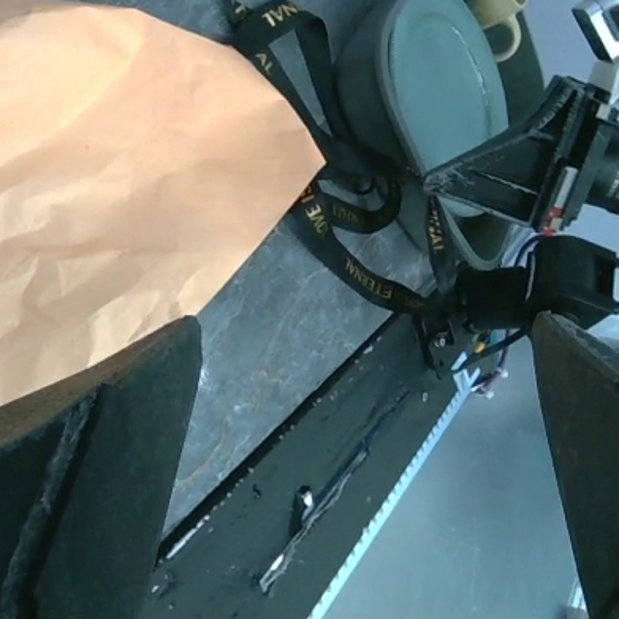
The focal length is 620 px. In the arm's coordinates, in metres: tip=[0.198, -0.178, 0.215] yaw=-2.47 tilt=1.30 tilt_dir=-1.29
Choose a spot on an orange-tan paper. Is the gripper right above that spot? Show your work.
Orange-tan paper: pixel (15, 176)
Where the gripper would land: (77, 341)
Error right in the image ≈ -0.023 m
Error up in the image ≈ 0.060 m
Image right, in the arm's axes = (cos(yaw), sin(yaw)) = (cos(-2.47), sin(-2.47)) = (-0.783, -0.622)
Image up, in the arm's axes = (-sin(yaw), cos(yaw)) = (0.622, -0.783)
Move = error right × image right + error up × image up = -0.023 × (-0.783, -0.622) + 0.060 × (0.622, -0.783) = (0.055, -0.033) m
New position = tip + move = (0.198, -0.178) + (0.055, -0.033) = (0.253, -0.211) m
Distance to move = √(0.055² + (-0.033)²) = 0.064 m
Lined up (within 0.02 m)? 0.064 ≥ 0.02, so no
